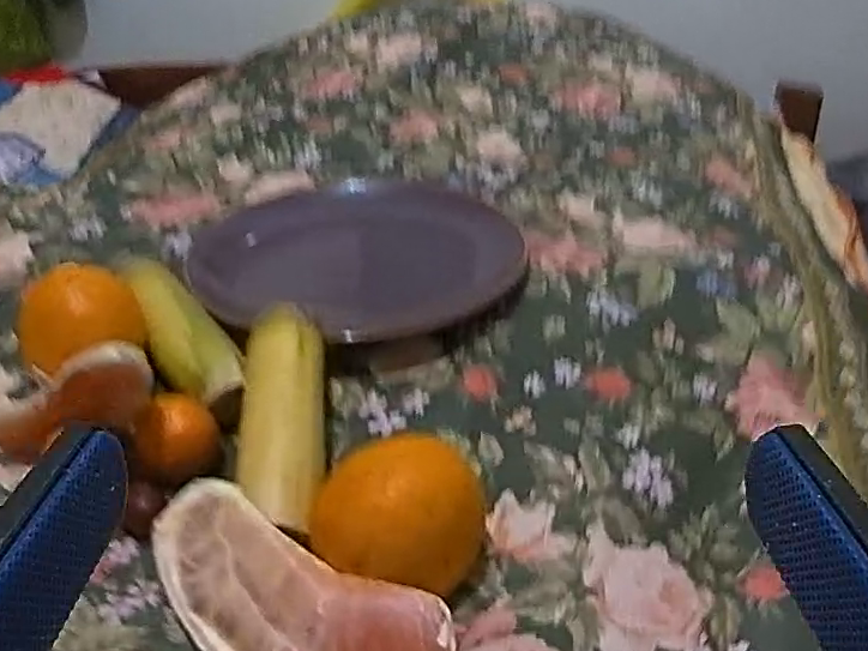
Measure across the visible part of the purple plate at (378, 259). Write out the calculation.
Physical size ≈ 19.1 cm
Edge pixels: (187, 261), (525, 261)
Size in the image = 525 − 187 = 338 px
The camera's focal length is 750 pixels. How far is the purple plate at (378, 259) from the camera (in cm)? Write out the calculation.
Depth = focal length × physical size ÷ size in the image = 750 × 19.1 ÷ 338 = 42.4 cm
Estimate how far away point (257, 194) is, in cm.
52.3
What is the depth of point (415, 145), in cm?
59.5
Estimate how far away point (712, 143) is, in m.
0.618
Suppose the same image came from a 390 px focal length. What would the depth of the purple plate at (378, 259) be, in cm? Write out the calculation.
Depth = focal length × physical size ÷ size in the image = 390 × 19.1 ÷ 338 = 22.0 cm
